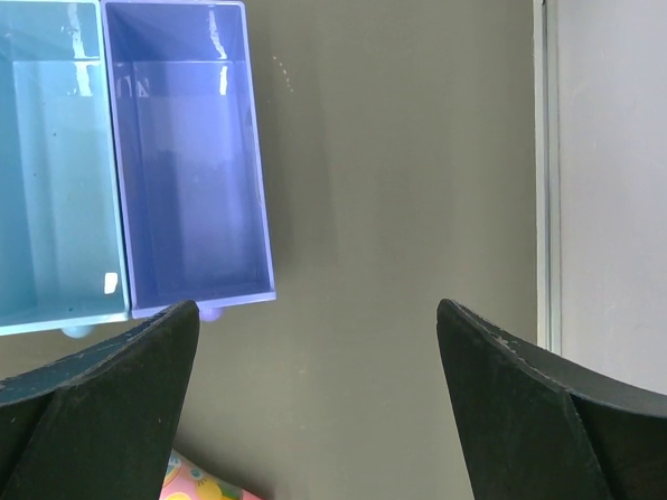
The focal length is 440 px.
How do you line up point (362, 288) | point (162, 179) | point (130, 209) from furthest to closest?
1. point (362, 288)
2. point (162, 179)
3. point (130, 209)

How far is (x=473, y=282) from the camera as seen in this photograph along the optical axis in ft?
1.14

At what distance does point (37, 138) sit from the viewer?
0.911ft

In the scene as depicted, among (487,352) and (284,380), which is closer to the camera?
(487,352)

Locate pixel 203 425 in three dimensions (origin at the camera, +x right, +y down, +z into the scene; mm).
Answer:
(-90, 122, 301)

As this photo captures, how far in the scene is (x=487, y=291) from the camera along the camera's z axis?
350mm

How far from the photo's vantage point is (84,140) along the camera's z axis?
285mm

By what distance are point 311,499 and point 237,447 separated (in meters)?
0.07

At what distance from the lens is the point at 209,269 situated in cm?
30.1

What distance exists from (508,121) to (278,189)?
198 millimetres

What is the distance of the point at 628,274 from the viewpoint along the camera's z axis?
0.35 m

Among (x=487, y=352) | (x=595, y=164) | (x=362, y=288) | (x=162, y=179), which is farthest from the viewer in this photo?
(x=595, y=164)

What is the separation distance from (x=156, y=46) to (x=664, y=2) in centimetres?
35.7

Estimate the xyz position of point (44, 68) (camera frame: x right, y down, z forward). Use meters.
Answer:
(-0.188, -0.118, 0.279)

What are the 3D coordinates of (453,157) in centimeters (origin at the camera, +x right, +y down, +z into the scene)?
(9.5, -7.3, 34.7)

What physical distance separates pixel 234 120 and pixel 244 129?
2.0 centimetres

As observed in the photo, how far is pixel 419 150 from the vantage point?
34.0cm

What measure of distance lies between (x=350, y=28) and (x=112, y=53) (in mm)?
177

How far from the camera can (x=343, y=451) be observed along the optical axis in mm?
321

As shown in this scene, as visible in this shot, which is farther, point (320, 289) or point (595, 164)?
point (595, 164)

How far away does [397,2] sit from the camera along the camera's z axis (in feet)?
1.11

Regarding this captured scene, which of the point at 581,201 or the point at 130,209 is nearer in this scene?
the point at 130,209

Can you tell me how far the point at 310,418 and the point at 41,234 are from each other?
0.722ft
